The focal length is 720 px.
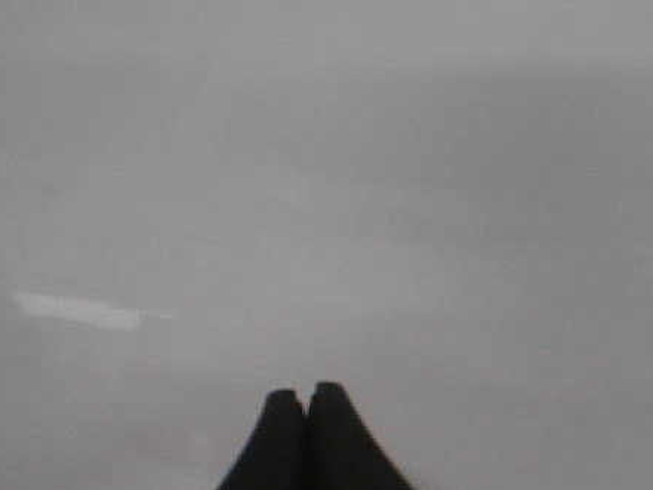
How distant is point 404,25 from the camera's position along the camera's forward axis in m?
0.18

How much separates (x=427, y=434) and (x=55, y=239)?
119 millimetres

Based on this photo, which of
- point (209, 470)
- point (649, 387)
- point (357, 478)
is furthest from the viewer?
point (209, 470)

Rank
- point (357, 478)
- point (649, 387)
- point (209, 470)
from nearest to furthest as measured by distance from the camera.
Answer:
point (357, 478)
point (649, 387)
point (209, 470)

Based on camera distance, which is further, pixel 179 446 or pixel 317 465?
pixel 179 446

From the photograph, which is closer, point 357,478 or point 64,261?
point 357,478

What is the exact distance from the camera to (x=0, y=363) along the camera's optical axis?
21.8 centimetres

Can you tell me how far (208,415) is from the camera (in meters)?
0.20

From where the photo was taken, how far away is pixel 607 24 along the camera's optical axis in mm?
167

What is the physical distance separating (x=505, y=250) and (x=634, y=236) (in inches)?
1.12

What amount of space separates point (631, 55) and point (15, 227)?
17.2cm

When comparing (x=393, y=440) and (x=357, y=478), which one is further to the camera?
(x=393, y=440)

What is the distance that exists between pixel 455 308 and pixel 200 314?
0.07 metres

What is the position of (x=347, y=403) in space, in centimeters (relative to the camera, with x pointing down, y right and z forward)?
(2.3, 0.3, 10.7)

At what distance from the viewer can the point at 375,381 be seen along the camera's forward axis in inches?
7.23

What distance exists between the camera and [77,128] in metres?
0.21

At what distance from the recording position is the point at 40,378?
213 mm

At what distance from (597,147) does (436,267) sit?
4.6 cm

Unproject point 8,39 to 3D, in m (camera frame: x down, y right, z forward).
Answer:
(-0.061, -0.095, 0.215)

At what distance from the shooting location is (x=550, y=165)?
0.17m

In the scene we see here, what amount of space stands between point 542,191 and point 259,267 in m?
0.07

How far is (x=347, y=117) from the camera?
185 mm

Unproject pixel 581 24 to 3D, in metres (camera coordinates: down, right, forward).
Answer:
(-0.050, 0.058, 0.168)
